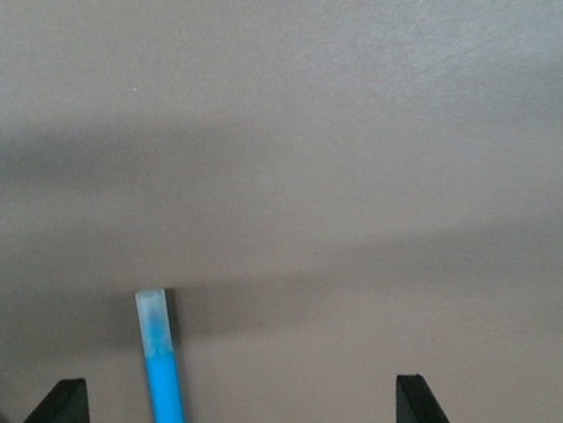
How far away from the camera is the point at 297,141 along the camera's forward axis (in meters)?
0.270

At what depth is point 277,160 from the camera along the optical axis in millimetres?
271

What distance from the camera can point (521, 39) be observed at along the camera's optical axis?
0.863ft

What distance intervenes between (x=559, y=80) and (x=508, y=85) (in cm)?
2.7

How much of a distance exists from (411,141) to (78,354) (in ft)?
0.707

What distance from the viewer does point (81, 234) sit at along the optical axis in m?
0.276

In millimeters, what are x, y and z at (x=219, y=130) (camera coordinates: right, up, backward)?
(-32, 42, -267)

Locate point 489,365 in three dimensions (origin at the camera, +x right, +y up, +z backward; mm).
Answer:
(120, -89, -304)

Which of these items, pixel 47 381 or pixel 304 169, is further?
pixel 47 381

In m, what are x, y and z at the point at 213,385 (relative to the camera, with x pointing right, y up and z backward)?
(-0.038, -0.099, -0.299)

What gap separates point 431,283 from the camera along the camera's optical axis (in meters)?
0.291

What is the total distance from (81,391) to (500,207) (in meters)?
0.227

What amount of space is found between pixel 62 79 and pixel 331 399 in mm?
227

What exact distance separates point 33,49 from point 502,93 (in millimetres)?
239

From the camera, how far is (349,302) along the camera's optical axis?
291 mm

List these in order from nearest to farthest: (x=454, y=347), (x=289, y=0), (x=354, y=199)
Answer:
(x=289, y=0), (x=354, y=199), (x=454, y=347)

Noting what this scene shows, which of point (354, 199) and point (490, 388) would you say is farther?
point (490, 388)

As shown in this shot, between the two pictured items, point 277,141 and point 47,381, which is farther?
point 47,381

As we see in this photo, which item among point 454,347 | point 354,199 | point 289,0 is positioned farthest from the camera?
point 454,347

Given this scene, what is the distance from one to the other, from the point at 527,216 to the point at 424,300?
0.072 m

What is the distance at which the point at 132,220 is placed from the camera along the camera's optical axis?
0.904 ft

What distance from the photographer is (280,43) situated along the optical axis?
0.847 feet

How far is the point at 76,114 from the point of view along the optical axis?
262 millimetres
